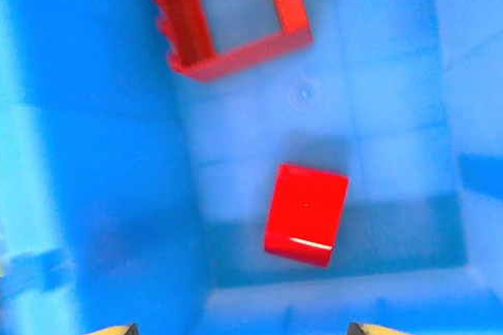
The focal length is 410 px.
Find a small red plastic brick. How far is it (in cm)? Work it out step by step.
Position in the image: (306, 215)
Edge pixels: (294, 259), (315, 169)
Size in pixels = √((315 - 294)² + (259 - 169)²) = 92 px
True size ≈ 4.4 cm
Distance from the camera = focal length × true size / size in pixels = 410 × 4.4 / 92 = 19.6 cm
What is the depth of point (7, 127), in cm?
11.0
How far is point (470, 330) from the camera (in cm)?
14.3
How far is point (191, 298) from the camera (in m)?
0.189
